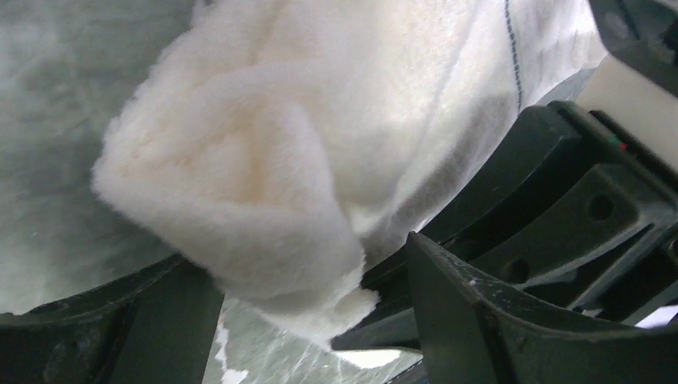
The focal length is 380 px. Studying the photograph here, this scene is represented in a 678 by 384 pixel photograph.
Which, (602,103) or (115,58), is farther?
(602,103)

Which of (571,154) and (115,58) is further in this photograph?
(571,154)

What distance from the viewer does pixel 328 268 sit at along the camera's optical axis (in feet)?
0.401

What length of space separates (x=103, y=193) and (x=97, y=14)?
0.152 feet

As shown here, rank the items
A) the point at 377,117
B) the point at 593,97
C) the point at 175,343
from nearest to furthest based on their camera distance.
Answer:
the point at 175,343 → the point at 377,117 → the point at 593,97

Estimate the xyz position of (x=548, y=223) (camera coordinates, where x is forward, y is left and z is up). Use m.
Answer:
(0.124, -0.067, -0.010)

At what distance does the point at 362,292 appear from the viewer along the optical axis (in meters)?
0.148

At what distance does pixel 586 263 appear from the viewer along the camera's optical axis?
0.124m

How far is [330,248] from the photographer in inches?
4.64

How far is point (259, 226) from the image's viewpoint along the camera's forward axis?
0.340 ft

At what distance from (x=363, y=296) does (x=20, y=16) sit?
130 millimetres

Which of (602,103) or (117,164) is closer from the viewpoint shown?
(117,164)

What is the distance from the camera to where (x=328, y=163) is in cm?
11.4

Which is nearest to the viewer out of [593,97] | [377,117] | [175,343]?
[175,343]

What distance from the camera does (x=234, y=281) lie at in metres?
0.113

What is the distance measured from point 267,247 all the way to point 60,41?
0.071m

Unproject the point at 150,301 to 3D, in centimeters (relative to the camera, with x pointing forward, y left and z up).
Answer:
(8.1, 4.0, -2.3)

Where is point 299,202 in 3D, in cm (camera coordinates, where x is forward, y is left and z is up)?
(10.7, 1.1, -0.3)

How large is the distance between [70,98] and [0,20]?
21 mm

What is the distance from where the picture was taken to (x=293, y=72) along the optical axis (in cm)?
10.3

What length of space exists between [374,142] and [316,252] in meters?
0.039

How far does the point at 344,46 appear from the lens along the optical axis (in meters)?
0.106

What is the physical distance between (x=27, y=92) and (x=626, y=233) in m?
0.161
